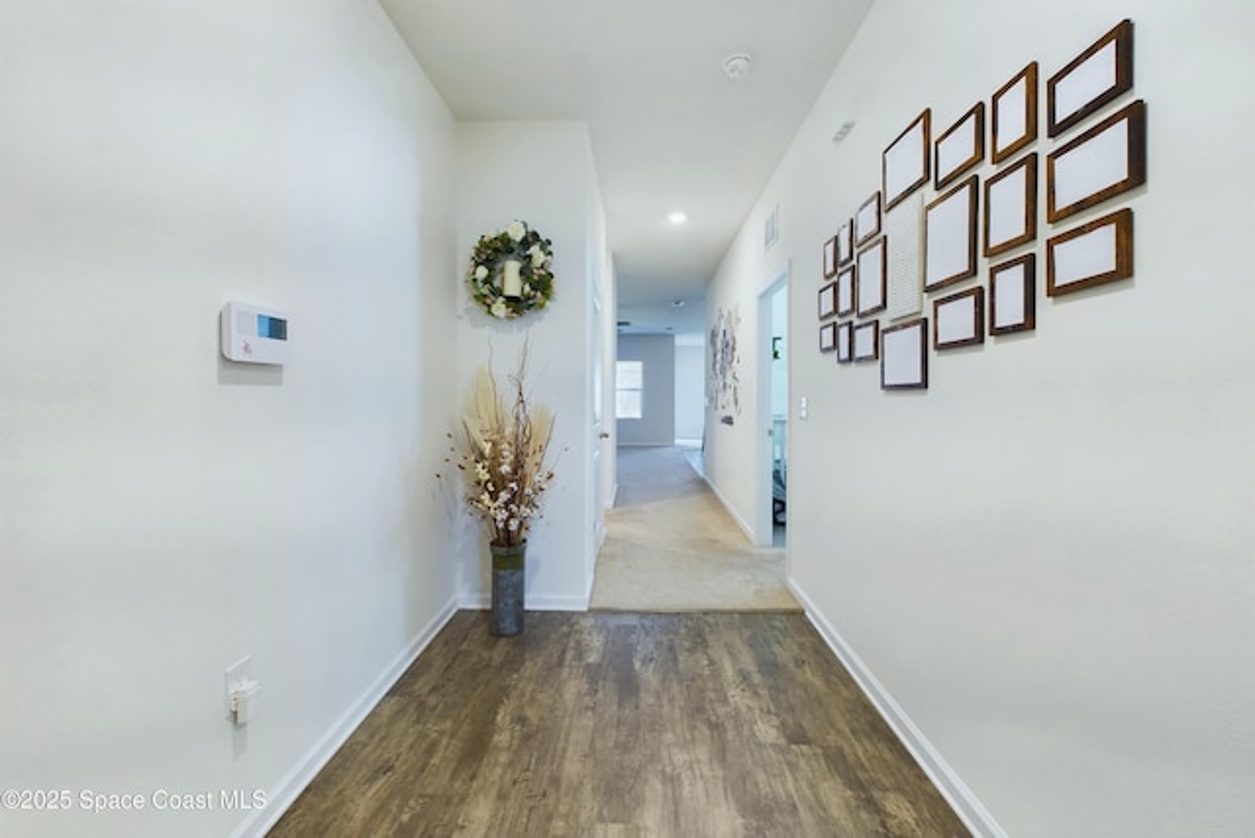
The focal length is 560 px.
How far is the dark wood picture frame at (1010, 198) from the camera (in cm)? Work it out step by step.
Edge pixels: (1035, 153), (986, 256)
True span ≈ 28.0 cm
Span in the image = √((1035 - 986)² + (256 - 153)²) = 114 px
Depth = focal length × true span / span in the image = 560 × 28.0 / 114 = 137.5 cm
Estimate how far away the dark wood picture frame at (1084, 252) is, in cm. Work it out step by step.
Edge pixels: (1129, 208), (1048, 296)
True span ≈ 24.3 cm
Span in the image = √((1129 - 1048)² + (296 - 208)²) = 120 px
Depth = focal length × true span / span in the image = 560 × 24.3 / 120 = 113.4 cm
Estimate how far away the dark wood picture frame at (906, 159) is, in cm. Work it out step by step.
Edge pixels: (929, 108), (885, 210)
True span ≈ 38.3 cm
Span in the image = √((929 - 885)² + (210 - 108)²) = 111 px
Depth = focal length × true span / span in the image = 560 × 38.3 / 111 = 193.2 cm
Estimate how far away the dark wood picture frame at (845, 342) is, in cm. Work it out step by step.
Edge pixels: (844, 321), (844, 363)
True span ≈ 18.6 cm
Span in the image = 363 - 321 = 42 px
Depth = focal length × true span / span in the image = 560 × 18.6 / 42 = 248.0 cm
